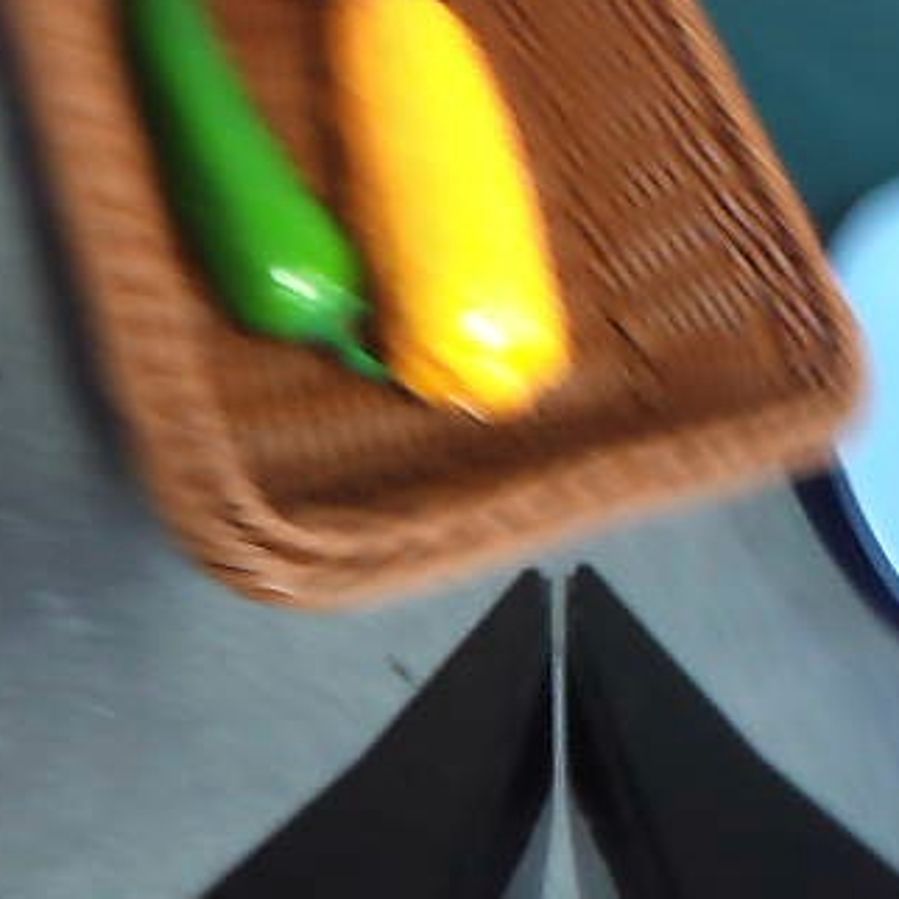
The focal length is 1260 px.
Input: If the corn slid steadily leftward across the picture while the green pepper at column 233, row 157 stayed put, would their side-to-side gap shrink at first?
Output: Yes.
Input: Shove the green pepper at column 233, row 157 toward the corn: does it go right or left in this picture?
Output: Right.
